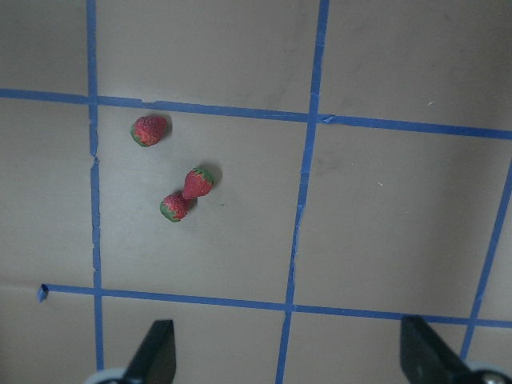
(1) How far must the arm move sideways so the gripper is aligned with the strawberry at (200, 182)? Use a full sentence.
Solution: The off-center distance of the strawberry at (200, 182) from the gripper centerline is 7.6 cm left.
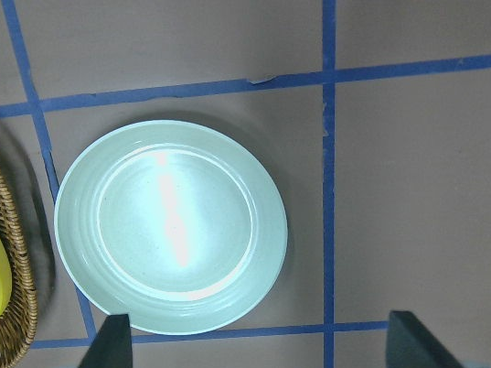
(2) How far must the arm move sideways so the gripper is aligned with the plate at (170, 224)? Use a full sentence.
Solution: The off-center distance of the plate at (170, 224) from the gripper centerline is 6.7 cm left.
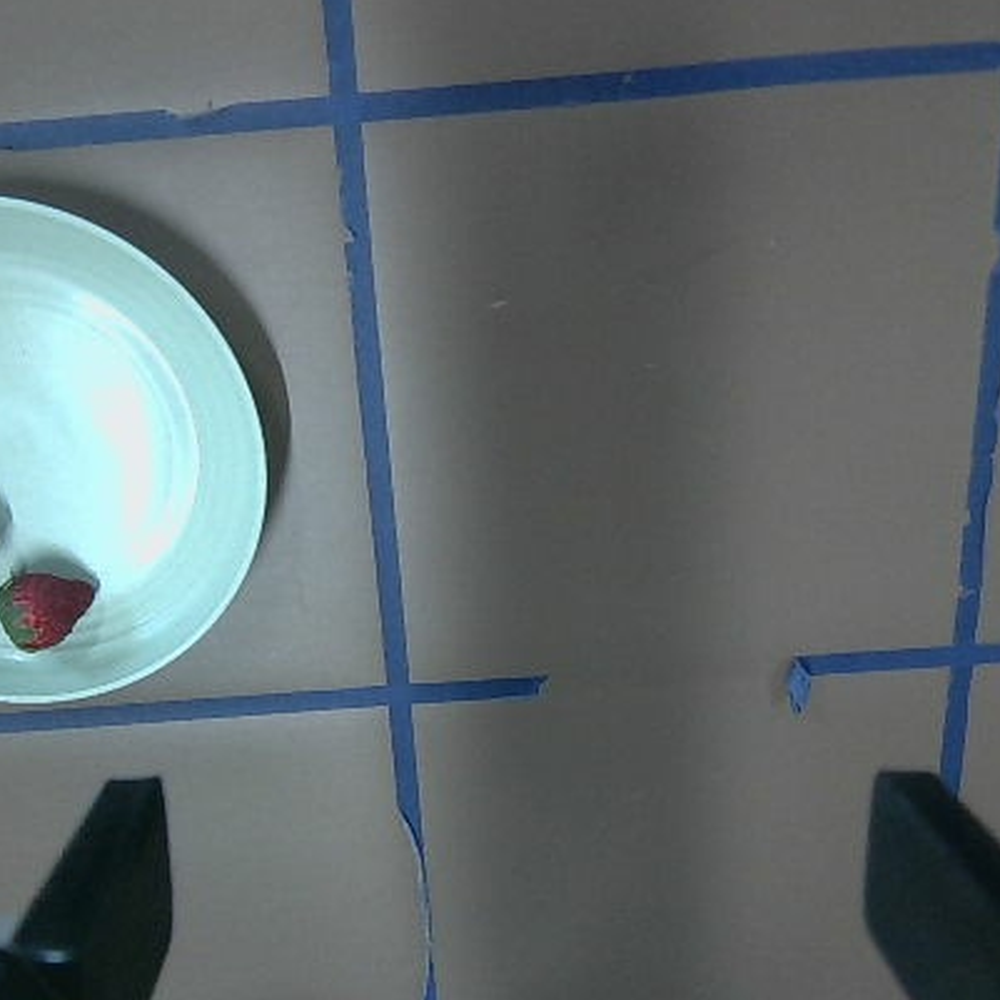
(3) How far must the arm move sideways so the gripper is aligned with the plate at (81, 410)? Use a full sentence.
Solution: The off-center distance of the plate at (81, 410) from the gripper centerline is 15.2 cm left.
